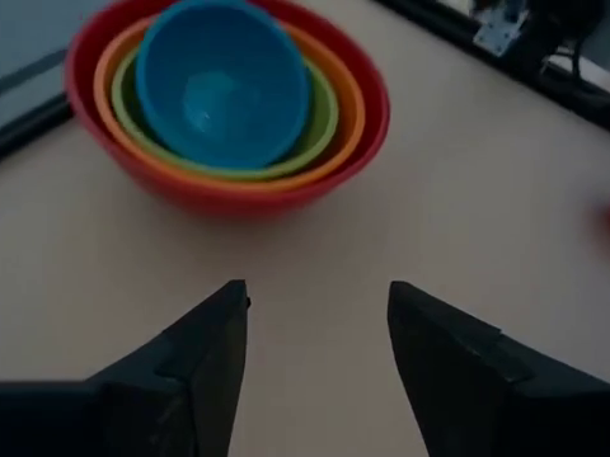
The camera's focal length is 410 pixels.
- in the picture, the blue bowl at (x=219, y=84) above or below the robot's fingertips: above
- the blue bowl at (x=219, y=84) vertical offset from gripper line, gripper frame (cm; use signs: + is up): 5.5
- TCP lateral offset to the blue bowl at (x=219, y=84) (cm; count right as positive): -8.0
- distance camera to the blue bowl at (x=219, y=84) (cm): 40.5
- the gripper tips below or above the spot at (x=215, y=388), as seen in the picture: above
